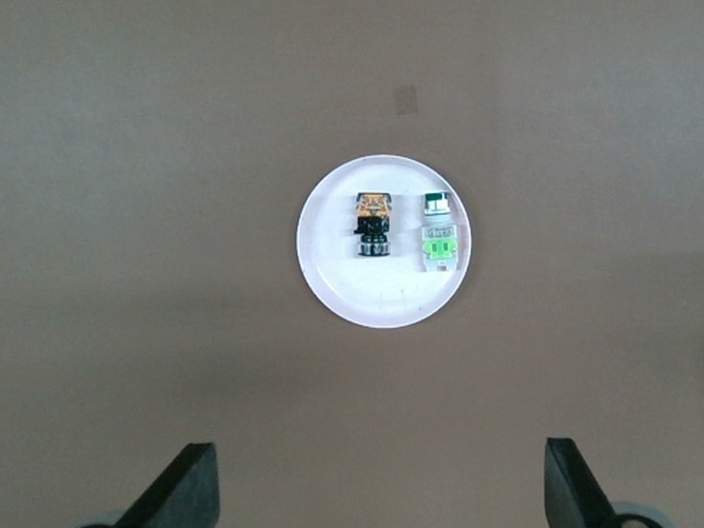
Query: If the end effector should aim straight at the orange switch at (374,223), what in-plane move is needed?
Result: left 3.8 cm, up 4.6 cm
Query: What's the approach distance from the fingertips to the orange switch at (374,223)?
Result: 42.0 cm
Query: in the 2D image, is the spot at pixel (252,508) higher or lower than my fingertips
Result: lower
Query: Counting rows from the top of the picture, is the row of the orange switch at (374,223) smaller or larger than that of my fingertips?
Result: smaller
